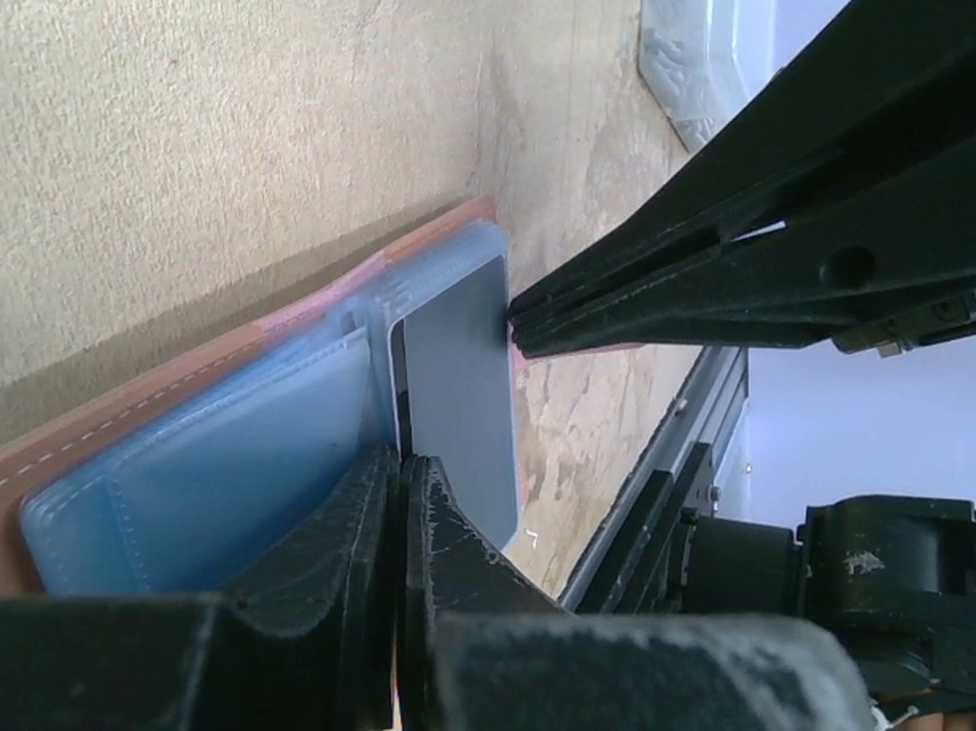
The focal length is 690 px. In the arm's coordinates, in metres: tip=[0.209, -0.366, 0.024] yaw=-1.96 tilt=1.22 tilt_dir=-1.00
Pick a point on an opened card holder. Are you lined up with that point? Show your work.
Opened card holder: at (185, 461)
Going straight down, the gripper lands at: (344, 460)
Offset right in the image ≈ -0.052 m
Offset up in the image ≈ 0.005 m
Image right, in the arm's axes = (cos(yaw), sin(yaw)) = (cos(-1.96), sin(-1.96)) = (-0.379, -0.925)
Image up, in the arm's axes = (-sin(yaw), cos(yaw)) = (0.925, -0.379)
Move = offset right × image right + offset up × image up = -0.052 × (-0.379, -0.925) + 0.005 × (0.925, -0.379) = (0.024, 0.046) m
Target = tip + move = (0.209, -0.366) + (0.024, 0.046) = (0.233, -0.320) m
Distance to move = √(0.024² + 0.046²) = 0.052 m
Lined up (within 0.02 m)? 0.052 ≥ 0.02, so no
